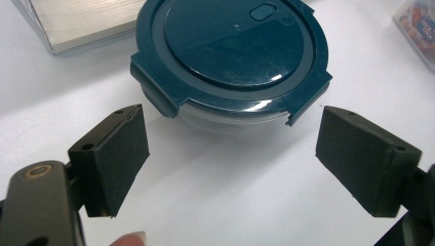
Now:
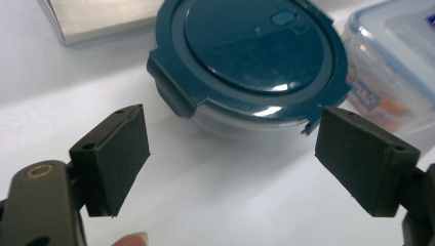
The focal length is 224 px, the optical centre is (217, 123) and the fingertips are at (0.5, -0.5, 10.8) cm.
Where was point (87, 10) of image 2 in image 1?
[73, 18]
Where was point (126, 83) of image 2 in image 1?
[116, 87]
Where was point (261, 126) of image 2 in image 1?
[245, 120]
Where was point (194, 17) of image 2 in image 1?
[174, 18]
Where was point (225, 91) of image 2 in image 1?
[206, 90]
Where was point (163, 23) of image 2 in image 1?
[143, 26]
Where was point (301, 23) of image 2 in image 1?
[280, 15]
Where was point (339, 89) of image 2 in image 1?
[319, 79]
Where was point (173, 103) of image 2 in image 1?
[159, 104]
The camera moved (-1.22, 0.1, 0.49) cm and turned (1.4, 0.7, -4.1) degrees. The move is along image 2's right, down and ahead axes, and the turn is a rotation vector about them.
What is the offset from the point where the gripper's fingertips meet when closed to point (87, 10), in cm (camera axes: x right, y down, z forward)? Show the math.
Match in image 1: (73, 18)
Lens distortion: small
With the camera's turn undone = (73, 18) rotated by (-1.4, -0.7, 4.1) degrees = (78, 14)
Parallax in x = 78 - 87 = -9 px, too small to triangulate
Depth by eye ≈ 21.7 cm
Right of the camera ≈ -12.8 cm
Down from the camera ≈ -11.1 cm
From the fingertips = (right, down, depth) - fingertips = (-12.8, -11.1, 21.7) - (0.5, -0.5, 10.8) = (-13.3, -10.6, 10.9) cm
Between the fingers? no
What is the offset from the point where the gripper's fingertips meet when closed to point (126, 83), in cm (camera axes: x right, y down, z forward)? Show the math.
Match in image 1: (116, 87)
Lens distortion: small, but the shift is too small to rely on once the turn is undone
Depth by eye ≈ 20.5 cm
Right of the camera = (x - centre x) · depth / focal length = (126 - 217) · 20.5 / 224 = -8.3 cm
Down from the camera = (y - centre y) · depth / focal length = (83 - 123) · 20.5 / 224 = -3.7 cm
From the fingertips = (right, down, depth) - fingertips = (-8.3, -3.7, 20.5) - (0.5, -0.5, 10.8) = (-8.8, -3.2, 9.7) cm
Between the fingers? no
